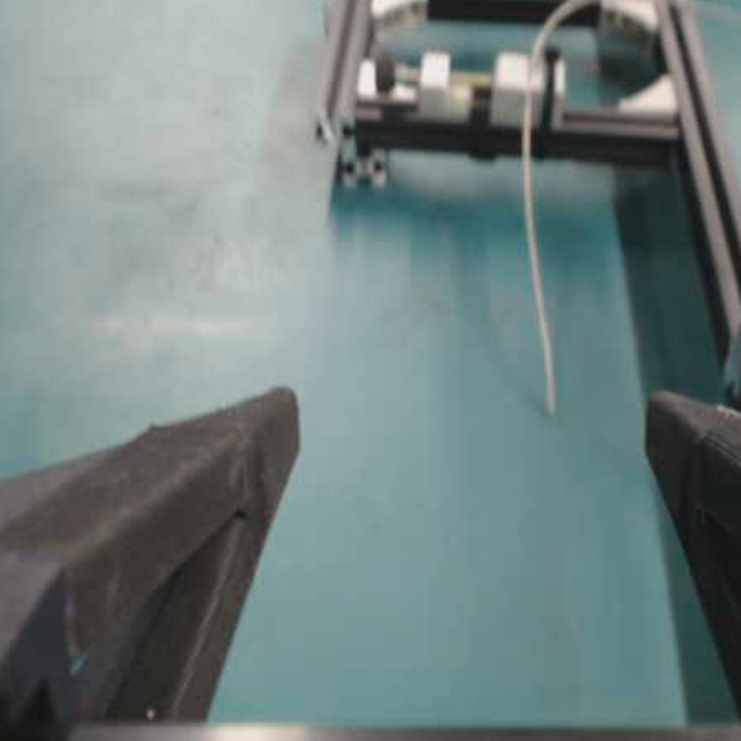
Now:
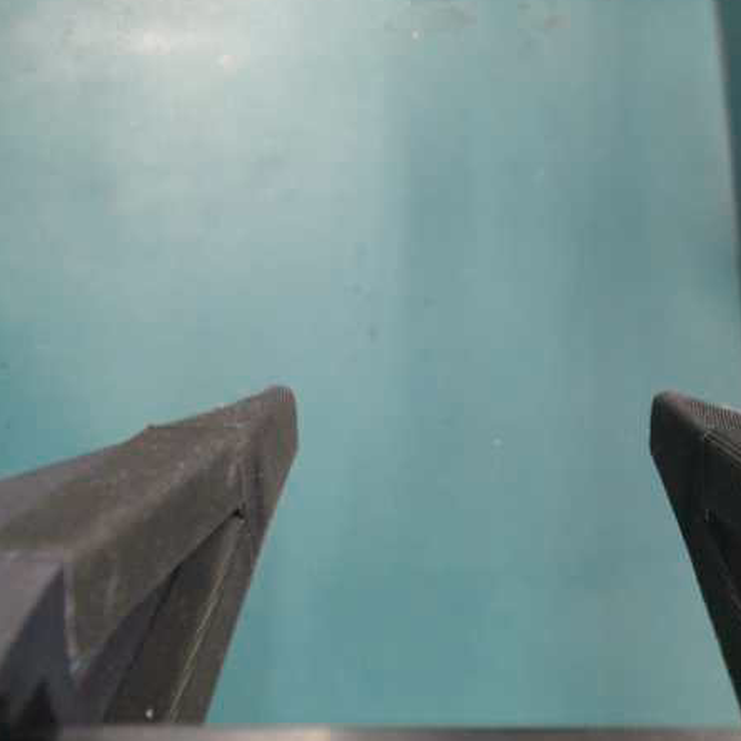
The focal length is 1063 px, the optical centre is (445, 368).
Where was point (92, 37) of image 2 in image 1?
[164, 324]
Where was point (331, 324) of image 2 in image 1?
[343, 525]
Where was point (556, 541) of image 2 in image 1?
[518, 681]
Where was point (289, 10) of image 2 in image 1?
[311, 306]
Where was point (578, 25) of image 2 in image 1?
[526, 314]
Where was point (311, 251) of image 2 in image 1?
[328, 473]
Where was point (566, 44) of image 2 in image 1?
[517, 327]
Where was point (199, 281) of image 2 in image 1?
hidden
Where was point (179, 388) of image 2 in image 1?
hidden
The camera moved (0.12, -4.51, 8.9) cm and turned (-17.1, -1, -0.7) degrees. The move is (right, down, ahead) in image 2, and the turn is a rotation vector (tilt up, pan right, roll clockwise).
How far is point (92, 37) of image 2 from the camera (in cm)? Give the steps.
Match in image 1: (164, 324)
Lens distortion: small
With the camera's turn undone = (164, 324) rotated by (17.1, 1, 0.7) degrees = (170, -10)
Parallax in x = 170 - 92 = 78 px
Pixels from centre = 170 - 445 = -275 px
Depth = (focal length × move right - pixels from centre × move ahead) / parallax = (1063 × 0.12 - (-275) × 8.9) / 78 = (127.56 - (-2447.5)) / 78 = 2575.06 / 78 = 33.0 cm
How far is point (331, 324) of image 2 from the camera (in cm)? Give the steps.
Match in image 1: (343, 525)
Lens distortion: small
With the camera's turn undone = (343, 525) rotated by (17.1, 1, 0.7) degrees = (362, 204)
Parallax in y = 204 - 324 = -120 px
Pixels from centre = 204 - 368 = -164 px
Depth = (focal length × move down - pixels from centre × move ahead) / parallax = (1063 × (-4.51) - (-164) × 8.9) / (-120) = (-4794.13 - (-1459.6)) / (-120) = -3334.53 / (-120) = 27.8 cm
